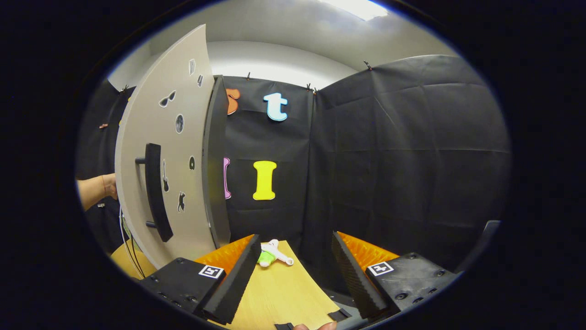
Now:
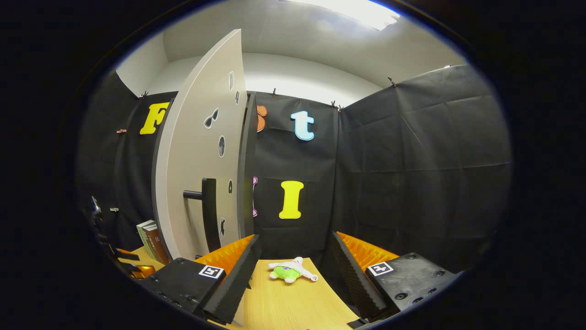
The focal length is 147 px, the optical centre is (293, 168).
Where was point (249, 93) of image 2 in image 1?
[216, 77]
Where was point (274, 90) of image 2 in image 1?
[248, 74]
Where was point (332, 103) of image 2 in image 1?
[307, 86]
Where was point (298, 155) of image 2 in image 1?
[271, 135]
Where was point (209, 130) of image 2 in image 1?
[165, 109]
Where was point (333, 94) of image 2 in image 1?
[309, 77]
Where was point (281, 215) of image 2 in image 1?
[255, 196]
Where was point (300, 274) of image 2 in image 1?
[275, 257]
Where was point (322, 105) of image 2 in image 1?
[297, 87]
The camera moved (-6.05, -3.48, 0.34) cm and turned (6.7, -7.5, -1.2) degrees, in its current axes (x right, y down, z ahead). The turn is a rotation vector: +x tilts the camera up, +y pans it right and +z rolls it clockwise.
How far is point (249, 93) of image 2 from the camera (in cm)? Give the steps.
Match in image 1: (216, 77)
Lens distortion: too large to triangulate
Estimated depth ≈ 47.8 cm
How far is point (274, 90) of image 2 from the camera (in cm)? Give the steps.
Match in image 1: (248, 74)
Lens distortion: too large to triangulate
Estimated depth ≈ 114.2 cm
